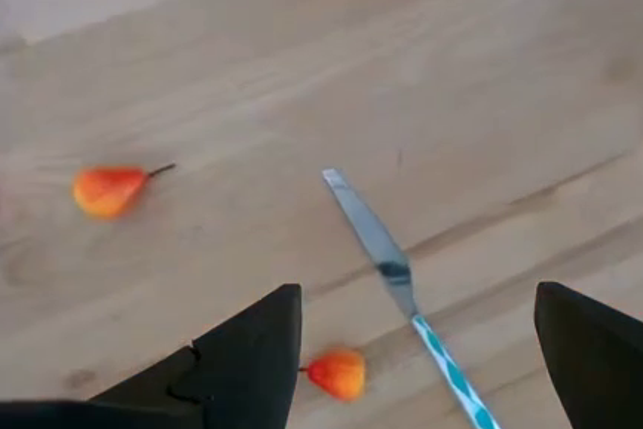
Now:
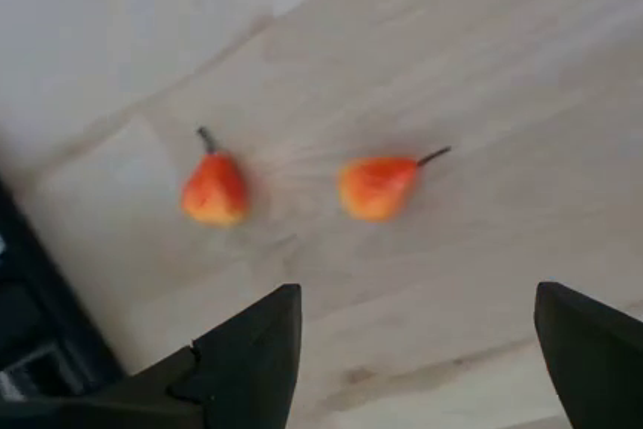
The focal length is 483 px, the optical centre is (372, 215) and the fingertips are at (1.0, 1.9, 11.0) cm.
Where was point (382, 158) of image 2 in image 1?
[115, 166]
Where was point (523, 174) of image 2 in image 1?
[230, 190]
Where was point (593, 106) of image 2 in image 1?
[276, 144]
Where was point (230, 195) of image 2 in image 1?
out of view
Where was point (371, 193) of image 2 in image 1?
[104, 191]
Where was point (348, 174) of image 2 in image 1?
[82, 176]
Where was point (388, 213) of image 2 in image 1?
[118, 211]
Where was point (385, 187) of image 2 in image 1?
[117, 188]
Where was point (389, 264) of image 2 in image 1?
[120, 264]
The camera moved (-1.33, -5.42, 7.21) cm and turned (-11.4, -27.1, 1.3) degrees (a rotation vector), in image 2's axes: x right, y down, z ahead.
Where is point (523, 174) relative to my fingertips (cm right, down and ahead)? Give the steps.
Same point in image 1: (230, 190)
Lens distortion: small
Corrected for the turn = (230, 190) rotated by (11.4, 27.1, -1.3) degrees = (462, 92)
Shift in y = 92 − 174 = -82 px
Pixels from centre = 92 − 215 = -123 px
Depth = (focal length × move down − pixels from centre × move ahead) ÷ shift = (483 × (-5.42) − (-123) × 7.21) ÷ (-82) = (-2617.86 − (-886.83)) ÷ (-82) = -1731.03 ÷ (-82) = 21.1 cm
Right of the camera = (x − centre x) × depth ÷ focal length = (523 − 372) × 21.1 ÷ 483 = 6.6 cm
Down from the camera = (y − centre y) × depth ÷ focal length = (174 − 215) × 21.1 ÷ 483 = -1.8 cm
From the fingertips = (right, down, depth) − fingertips = (6.6, -1.8, 21.1) − (1.0, 1.9, 11.0) = (5.6, -3.7, 10.1) cm
Would closing now pinch that exact spot? no
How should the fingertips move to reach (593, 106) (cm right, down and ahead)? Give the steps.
Same point in image 1: (276, 144)
Lens distortion: small
Corrected for the turn = (276, 144) rotated by (11.4, 27.1, -1.3) degrees = (508, 37)
Shift in x = 508 − 593 = -85 px
Pixels from centre = 508 − 372 = 136 px
Depth = (focal length × move right − pixels from centre × move ahead) ÷ shift = (483 × (-1.33) − 136 × 7.21) ÷ (-85) = (-642.39 − 980.56) ÷ (-85) = -1622.95 ÷ (-85) = 19.1 cm
Right of the camera = (x − centre x) × depth ÷ focal length = (593 − 372) × 19.1 ÷ 483 = 8.7 cm
Down from the camera = (y − centre y) × depth ÷ focal length = (106 − 215) × 19.1 ÷ 483 = -4.3 cm
From the fingertips = (right, down, depth) − fingertips = (8.7, -4.3, 19.1) − (1.0, 1.9, 11.0) = (7.7, -6.2, 8.1) cm
Would closing now pinch that exact spot? no
